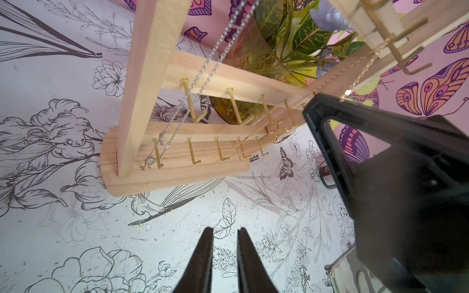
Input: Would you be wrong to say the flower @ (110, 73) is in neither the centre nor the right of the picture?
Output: no
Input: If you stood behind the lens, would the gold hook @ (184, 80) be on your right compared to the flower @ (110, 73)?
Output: yes
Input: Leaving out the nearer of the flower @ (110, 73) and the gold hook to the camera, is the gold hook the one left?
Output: no
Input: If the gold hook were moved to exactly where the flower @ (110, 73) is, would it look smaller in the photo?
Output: yes
